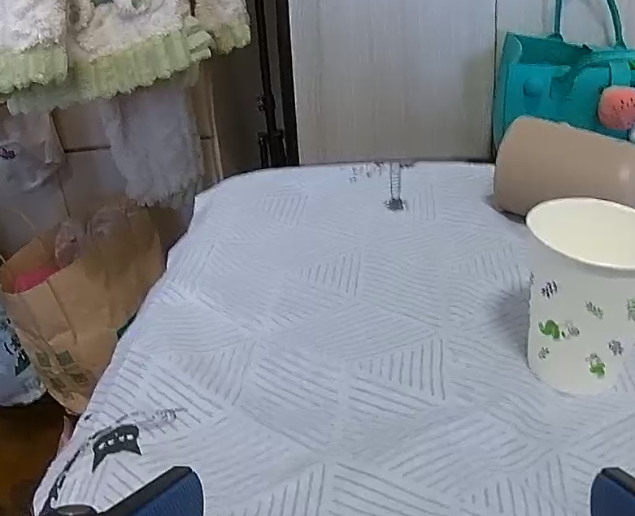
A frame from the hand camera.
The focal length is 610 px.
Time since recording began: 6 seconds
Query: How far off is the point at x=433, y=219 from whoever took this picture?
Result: 17.6 inches
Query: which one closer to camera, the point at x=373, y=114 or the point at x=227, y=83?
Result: The point at x=373, y=114
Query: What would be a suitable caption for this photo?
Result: A paper cup and a tan cylinder sit on a table covered with a patterned white cloth.
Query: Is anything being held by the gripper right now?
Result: No, the gripper's jaws are apart with nothing between them.
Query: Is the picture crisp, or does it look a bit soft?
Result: It looks a bit soft, with fine details slightly smeared.
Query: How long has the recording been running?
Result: It has been running for 6 seconds.
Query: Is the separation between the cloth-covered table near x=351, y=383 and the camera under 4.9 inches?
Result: Nope
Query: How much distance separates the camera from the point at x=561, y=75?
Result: 31.2 inches
